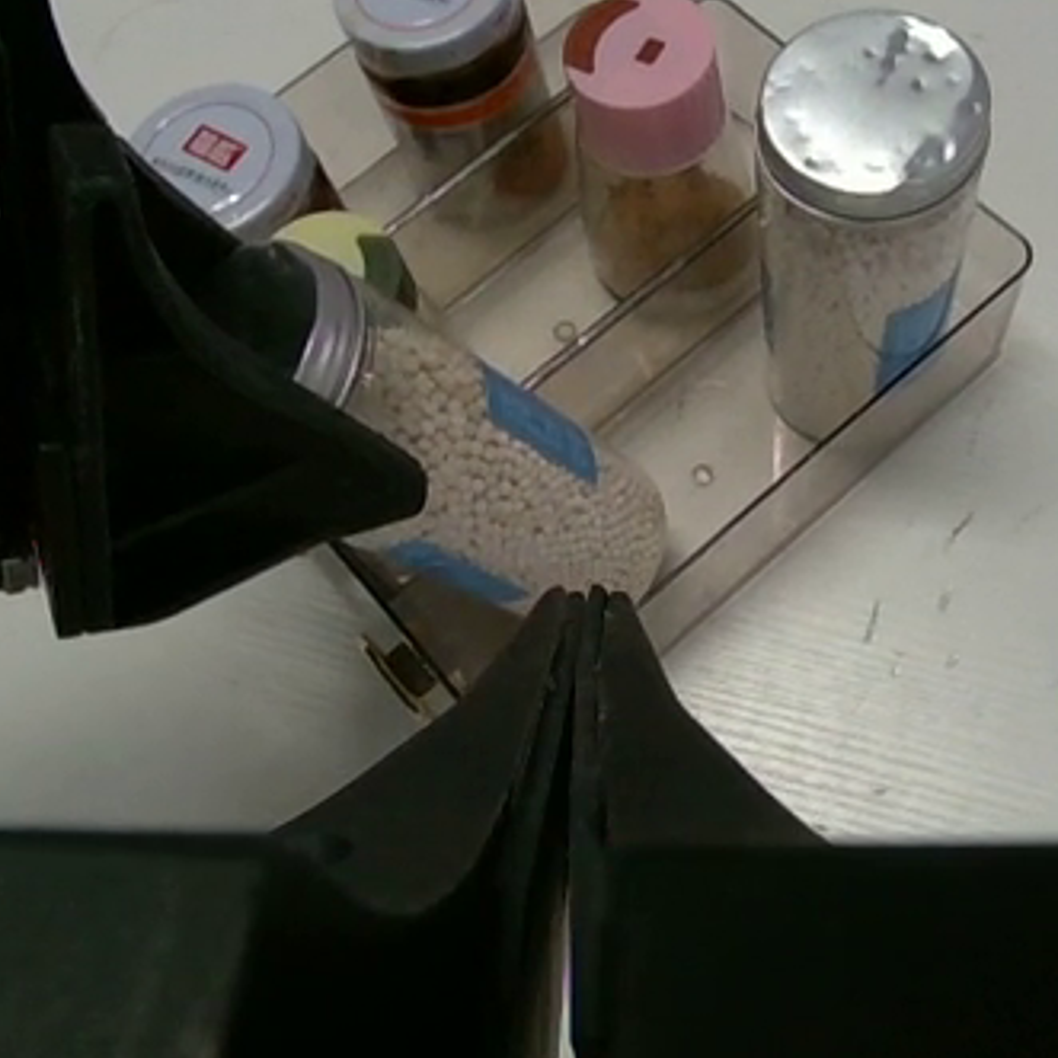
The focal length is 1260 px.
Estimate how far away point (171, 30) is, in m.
0.55
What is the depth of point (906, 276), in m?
0.33
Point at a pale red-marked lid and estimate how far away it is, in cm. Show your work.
Location: (644, 49)
Endpoints: (574, 94), (717, 73)
Apparent span = √((717 - 574)² + (94 - 73)²) = 145 px
True span ≈ 4.3 cm
Depth = focal length × true span / apparent span = 1260 × 4.3 / 145 = 37.4 cm
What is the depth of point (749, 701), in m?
0.41
